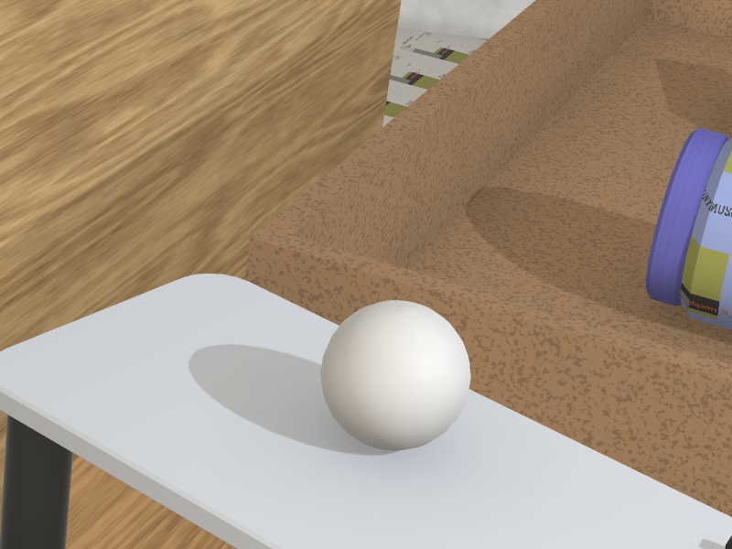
Operator: I'd like to know the distance between the jar at (696, 232) and the ball at (395, 375).
Robot: 276 mm.
Operator: Which of the two, the ball at (395, 375) or the point at (433, 103), is further from the camera?
Robot: The point at (433, 103).
Operator: depth from camera for the point at (242, 243)
Robot: 1240 mm.
Operator: Estimate depth: the point at (654, 339).
Robot: 786 mm.
Operator: Distance of the point at (590, 156) from the lens?
Robot: 962 mm.
